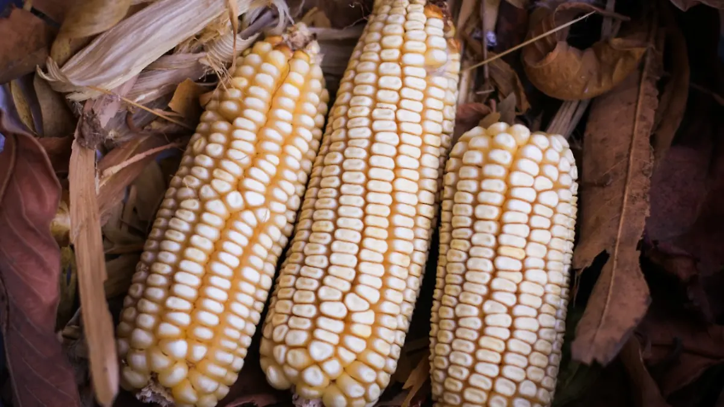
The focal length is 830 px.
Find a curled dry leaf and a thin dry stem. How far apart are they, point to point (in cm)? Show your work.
Curled dry leaf: at (615, 212), depth ≈ 29.1 cm
Thin dry stem: at (533, 40), depth ≈ 30.8 cm
Gap in the image plane ≈ 6.8 cm
Depth gap = 30.8 − 29.1 = 1.7 cm
Total distance = √(gap in the image plane² + depth gap²) = √(6.8² + 1.7²) = 7.0 cm
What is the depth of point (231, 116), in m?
0.287
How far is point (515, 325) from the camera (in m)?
0.272
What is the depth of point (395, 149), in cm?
28.7
